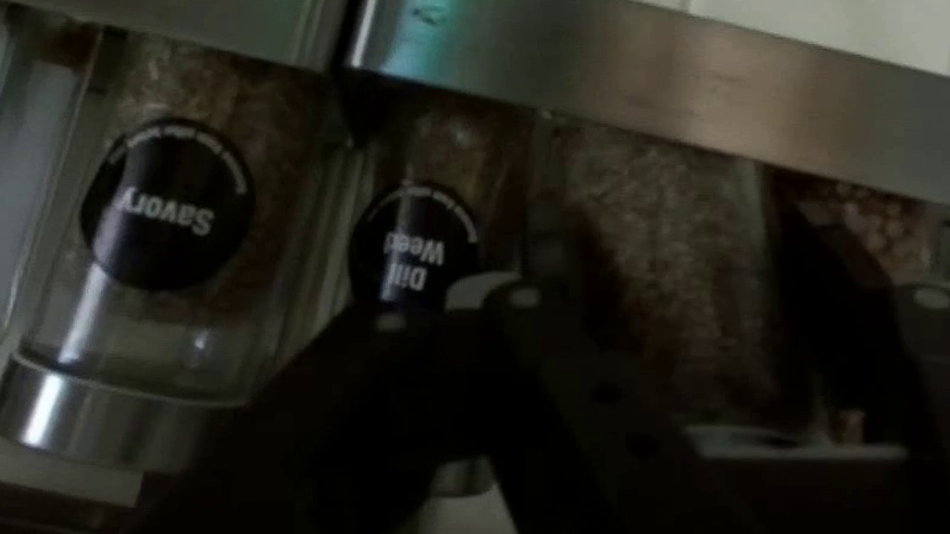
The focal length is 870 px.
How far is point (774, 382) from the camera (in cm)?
14.1
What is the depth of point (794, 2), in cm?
26.0
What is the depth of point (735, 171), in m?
0.16
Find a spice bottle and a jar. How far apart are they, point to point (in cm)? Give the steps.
Spice bottle: at (664, 199), depth ≈ 15.7 cm
Jar: at (147, 353), depth ≈ 15.6 cm
Gap in the image plane ≈ 9.7 cm
Depth gap = 15.7 − 15.6 = 0.1 cm
Total distance = √(gap in the image plane² + depth gap²) = √(9.7² + 0.1²) = 9.7 cm
